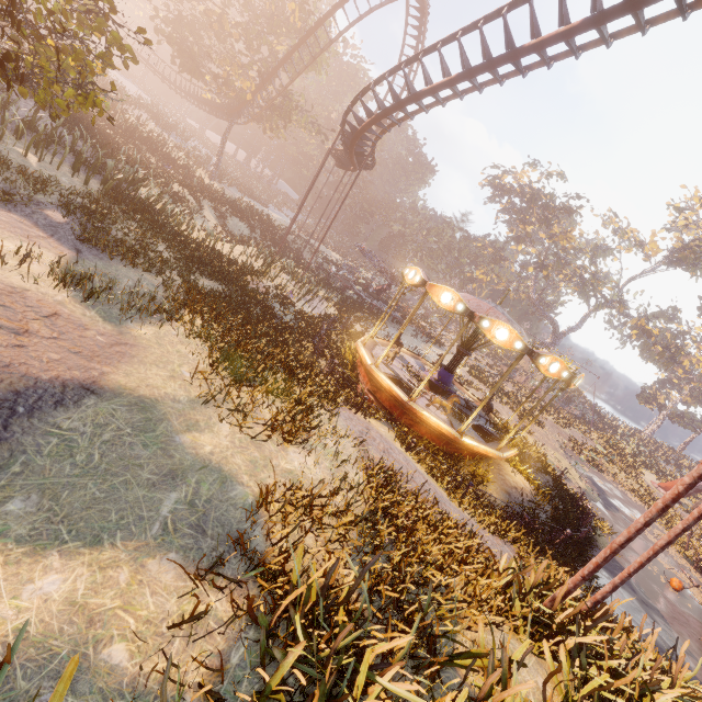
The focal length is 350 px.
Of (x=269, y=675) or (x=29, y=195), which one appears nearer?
(x=269, y=675)

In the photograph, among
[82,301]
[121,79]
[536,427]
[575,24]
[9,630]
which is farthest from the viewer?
[121,79]

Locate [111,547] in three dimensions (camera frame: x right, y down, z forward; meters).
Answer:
(-2.41, 1.98, 3.53)

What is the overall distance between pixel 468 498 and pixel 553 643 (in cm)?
403

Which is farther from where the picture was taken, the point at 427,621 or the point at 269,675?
the point at 427,621

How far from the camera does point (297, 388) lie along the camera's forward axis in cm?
896

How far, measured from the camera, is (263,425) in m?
6.43

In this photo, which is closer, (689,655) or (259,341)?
(259,341)

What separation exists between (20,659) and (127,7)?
109m

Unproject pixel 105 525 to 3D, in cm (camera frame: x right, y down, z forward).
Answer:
(-256, 183, 367)

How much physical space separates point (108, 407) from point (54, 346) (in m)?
1.49

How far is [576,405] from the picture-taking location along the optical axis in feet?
173

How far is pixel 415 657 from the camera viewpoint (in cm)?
406

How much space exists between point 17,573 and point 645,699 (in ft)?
30.8

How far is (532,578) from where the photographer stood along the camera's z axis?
6543 mm

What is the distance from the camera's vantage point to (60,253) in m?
7.82

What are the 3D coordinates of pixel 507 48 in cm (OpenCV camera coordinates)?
(541, -1047, 1216)

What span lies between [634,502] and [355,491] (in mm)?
29768

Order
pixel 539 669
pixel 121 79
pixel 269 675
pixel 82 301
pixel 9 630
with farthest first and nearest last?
pixel 121 79 > pixel 82 301 > pixel 539 669 > pixel 269 675 > pixel 9 630

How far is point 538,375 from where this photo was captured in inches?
2029

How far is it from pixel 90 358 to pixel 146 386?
3.11ft

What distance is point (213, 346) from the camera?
735 cm

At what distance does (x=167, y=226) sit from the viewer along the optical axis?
13680mm
